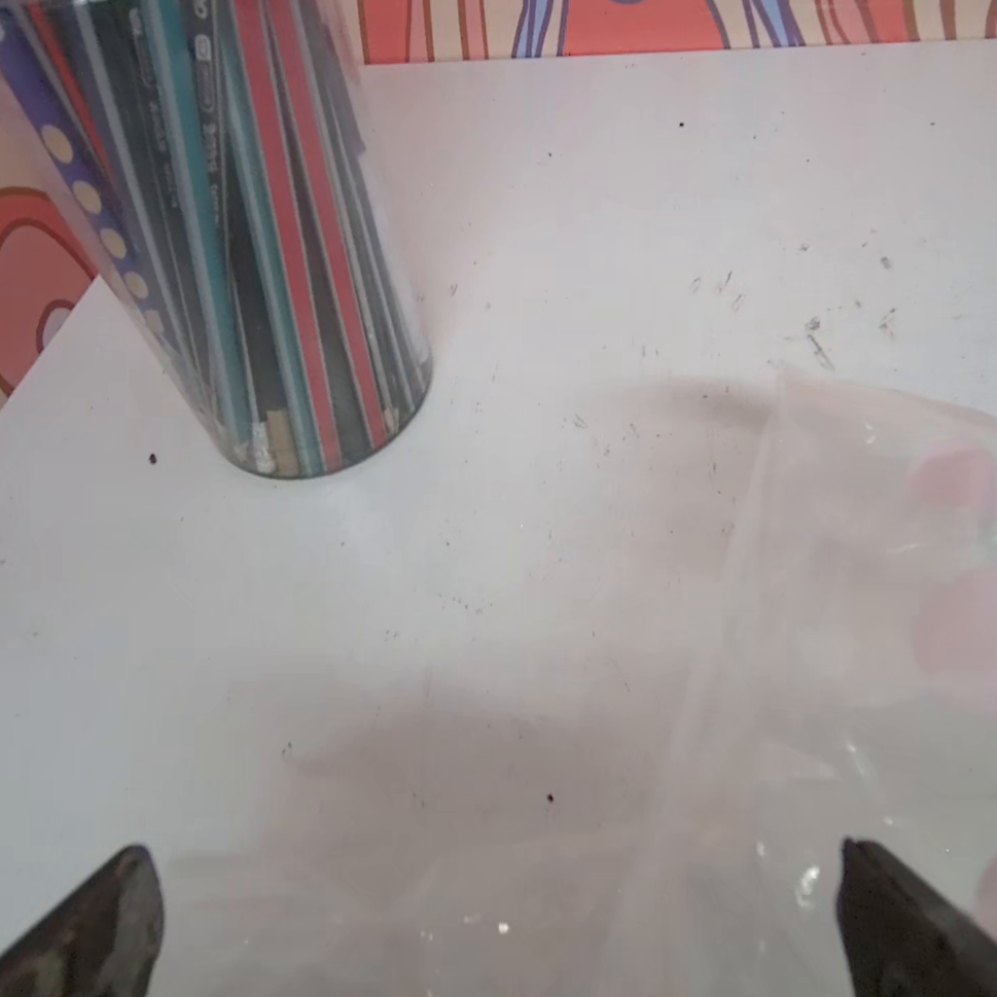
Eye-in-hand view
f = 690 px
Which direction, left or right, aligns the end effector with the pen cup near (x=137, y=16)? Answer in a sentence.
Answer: In the photo, the pen cup near (x=137, y=16) is found to the left of the gripper.
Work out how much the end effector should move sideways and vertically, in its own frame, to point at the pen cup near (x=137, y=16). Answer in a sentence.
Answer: The sideways and vertical offset from the gripper's axis to the pen cup near (x=137, y=16) is 67 millimeters to the left and 105 millimeters up.
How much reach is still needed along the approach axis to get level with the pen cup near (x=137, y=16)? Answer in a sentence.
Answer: Only counting the approach direction, the pen cup near (x=137, y=16) is forward of the fingertip plane by 90 millimeters.
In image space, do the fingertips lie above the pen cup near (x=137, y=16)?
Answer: No.
